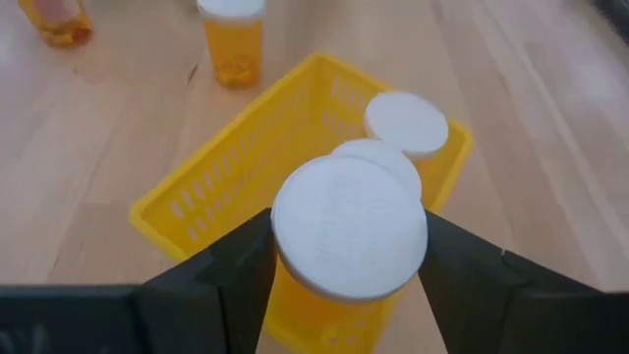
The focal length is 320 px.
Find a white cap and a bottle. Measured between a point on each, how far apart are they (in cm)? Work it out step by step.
White cap: at (405, 122), depth: about 18.4 cm
Bottle: at (57, 16), depth: about 23.9 cm
Gap in the image plane: about 26.3 cm
Depth gap = 23.9 - 18.4 = 5.5 cm
Total distance = sqrt(gap in the image plane^2 + depth gap^2) = sqrt(26.3^2 + 5.5^2) = 26.9 cm
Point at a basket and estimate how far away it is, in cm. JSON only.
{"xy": [302, 118], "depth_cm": 22.4}
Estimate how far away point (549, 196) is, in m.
0.245
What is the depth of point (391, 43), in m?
0.320
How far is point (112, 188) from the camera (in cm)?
19.9
